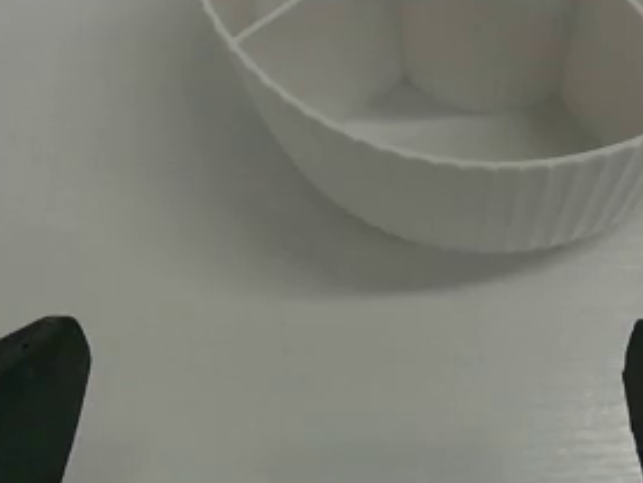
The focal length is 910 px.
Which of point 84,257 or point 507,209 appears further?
point 84,257

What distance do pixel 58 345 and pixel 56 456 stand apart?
17mm

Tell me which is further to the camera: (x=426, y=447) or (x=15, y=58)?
(x=15, y=58)

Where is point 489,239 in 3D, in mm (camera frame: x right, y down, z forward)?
(42, -1, 226)

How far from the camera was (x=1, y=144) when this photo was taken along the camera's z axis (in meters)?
0.30

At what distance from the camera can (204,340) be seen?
0.895 ft

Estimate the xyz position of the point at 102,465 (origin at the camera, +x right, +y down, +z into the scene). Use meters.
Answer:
(-0.063, 0.065, 0.267)

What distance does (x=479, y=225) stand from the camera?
0.707 ft

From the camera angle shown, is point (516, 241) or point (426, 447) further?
point (426, 447)

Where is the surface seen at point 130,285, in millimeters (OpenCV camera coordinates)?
(-58, 13, 282)

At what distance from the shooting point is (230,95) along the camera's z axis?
0.30 metres

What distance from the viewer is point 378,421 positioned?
0.846ft

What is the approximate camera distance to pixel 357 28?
0.22 metres

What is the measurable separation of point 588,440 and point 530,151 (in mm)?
82

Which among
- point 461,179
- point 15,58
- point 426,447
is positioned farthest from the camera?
point 15,58

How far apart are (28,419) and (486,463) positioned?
0.496ft

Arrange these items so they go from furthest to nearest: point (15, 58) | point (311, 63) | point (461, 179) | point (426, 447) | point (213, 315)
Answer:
point (15, 58), point (213, 315), point (426, 447), point (311, 63), point (461, 179)

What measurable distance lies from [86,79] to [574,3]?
0.561 ft

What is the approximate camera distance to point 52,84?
0.31m

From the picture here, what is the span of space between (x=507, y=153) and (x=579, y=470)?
0.09 meters

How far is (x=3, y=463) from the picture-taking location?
12.4cm

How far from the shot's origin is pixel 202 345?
0.27 metres

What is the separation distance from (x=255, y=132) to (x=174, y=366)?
7.7cm
